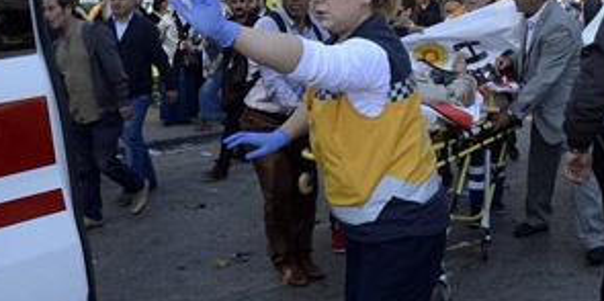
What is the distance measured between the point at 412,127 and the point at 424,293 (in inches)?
21.1

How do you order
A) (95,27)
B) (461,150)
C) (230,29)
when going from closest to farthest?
1. (230,29)
2. (461,150)
3. (95,27)

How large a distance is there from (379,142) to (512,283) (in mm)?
2837

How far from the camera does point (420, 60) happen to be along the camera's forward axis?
18.5 feet

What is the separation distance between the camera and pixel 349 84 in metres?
2.56

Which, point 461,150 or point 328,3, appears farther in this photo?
point 461,150

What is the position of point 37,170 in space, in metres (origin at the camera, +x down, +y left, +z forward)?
(0.05, 0.70, 2.49)

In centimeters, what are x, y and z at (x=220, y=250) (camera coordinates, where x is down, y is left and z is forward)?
(69, 56, 641)

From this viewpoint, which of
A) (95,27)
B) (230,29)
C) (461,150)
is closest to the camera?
(230,29)

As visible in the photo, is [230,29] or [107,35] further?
[107,35]

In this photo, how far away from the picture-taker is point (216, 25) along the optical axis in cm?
246

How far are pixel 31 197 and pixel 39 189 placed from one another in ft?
0.11

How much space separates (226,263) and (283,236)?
2.29 feet

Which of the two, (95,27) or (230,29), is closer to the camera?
(230,29)

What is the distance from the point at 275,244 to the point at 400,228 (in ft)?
9.34

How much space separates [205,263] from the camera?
6.16 meters

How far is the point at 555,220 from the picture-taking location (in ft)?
21.6

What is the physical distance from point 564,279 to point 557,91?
1.25 m

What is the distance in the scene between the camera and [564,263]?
18.3 feet

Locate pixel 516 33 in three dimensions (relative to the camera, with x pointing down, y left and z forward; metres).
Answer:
(-0.76, -1.40, 5.82)

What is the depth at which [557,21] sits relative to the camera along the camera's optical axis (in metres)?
5.61

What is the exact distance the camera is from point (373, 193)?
2788mm

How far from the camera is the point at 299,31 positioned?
18.2 ft
